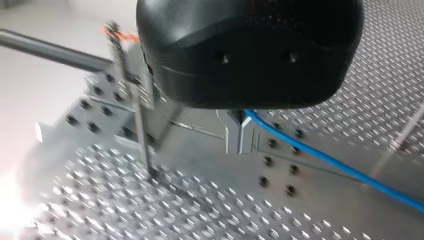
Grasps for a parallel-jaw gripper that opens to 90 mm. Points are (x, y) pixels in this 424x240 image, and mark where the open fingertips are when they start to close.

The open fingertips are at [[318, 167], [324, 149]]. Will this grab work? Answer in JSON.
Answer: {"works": true}

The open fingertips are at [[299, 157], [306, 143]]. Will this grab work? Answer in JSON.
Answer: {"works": true}

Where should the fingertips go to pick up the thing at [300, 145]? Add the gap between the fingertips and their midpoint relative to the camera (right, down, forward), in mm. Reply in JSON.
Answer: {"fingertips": [[293, 155], [301, 138]], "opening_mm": 32, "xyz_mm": [103, 25, 377]}

